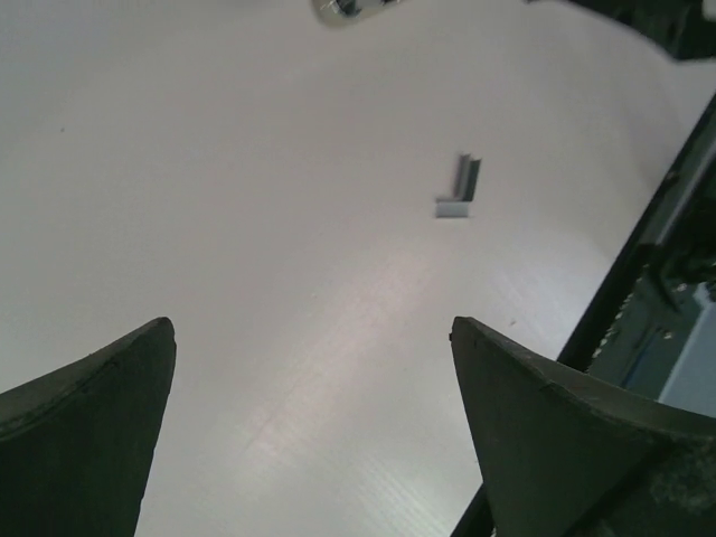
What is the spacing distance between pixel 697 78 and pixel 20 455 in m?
0.707

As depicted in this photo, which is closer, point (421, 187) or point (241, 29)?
point (241, 29)

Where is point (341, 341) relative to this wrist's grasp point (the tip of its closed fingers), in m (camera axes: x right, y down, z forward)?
(0.002, 0.033, 0.194)

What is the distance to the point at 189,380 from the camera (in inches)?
11.32

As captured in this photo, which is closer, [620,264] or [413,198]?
[413,198]

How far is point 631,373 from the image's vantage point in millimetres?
520

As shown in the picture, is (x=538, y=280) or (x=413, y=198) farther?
(x=538, y=280)

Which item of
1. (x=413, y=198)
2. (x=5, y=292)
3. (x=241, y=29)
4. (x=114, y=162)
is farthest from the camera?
(x=413, y=198)

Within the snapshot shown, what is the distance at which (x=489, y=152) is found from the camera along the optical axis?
410 millimetres

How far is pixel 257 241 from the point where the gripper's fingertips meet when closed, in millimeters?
171

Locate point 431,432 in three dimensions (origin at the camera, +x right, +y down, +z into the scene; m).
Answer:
(0.057, 0.131, 0.389)

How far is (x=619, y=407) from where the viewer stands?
81 mm

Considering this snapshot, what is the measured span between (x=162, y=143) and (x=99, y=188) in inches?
1.75

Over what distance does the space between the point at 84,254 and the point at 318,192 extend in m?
0.151

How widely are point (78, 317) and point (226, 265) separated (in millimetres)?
88

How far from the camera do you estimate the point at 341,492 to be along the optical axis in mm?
347

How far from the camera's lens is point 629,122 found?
50.9 cm

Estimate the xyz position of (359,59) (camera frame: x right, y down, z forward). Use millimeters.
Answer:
(0, -147, 342)

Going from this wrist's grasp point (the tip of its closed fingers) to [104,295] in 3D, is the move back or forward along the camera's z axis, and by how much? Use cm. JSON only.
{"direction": "forward", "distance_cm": 11.2}

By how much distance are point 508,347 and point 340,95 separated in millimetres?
264

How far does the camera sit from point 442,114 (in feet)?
1.256

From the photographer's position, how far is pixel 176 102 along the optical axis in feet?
0.911

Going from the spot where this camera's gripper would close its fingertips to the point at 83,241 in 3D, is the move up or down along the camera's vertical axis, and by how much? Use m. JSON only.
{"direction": "up", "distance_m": 0.034}

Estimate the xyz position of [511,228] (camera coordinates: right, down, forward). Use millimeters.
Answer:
(131, -34, 427)

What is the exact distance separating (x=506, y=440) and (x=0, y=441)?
9.7cm

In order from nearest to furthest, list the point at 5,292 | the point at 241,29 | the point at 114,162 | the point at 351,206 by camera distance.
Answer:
the point at 5,292, the point at 114,162, the point at 241,29, the point at 351,206

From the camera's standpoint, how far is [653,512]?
6.5cm
